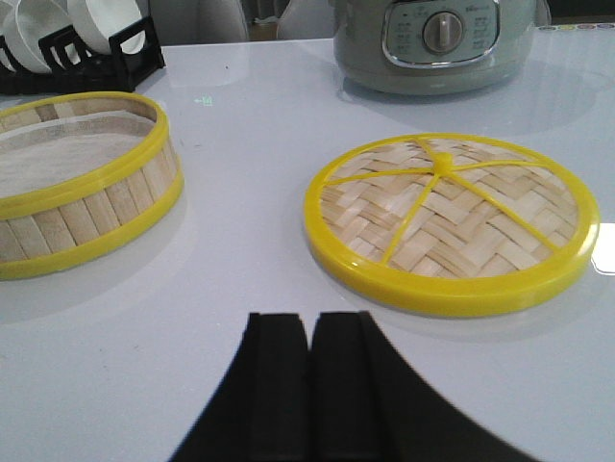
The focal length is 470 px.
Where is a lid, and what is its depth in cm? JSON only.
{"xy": [451, 218], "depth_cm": 32.5}
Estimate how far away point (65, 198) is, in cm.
34.9
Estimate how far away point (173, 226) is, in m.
0.409
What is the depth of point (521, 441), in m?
0.233
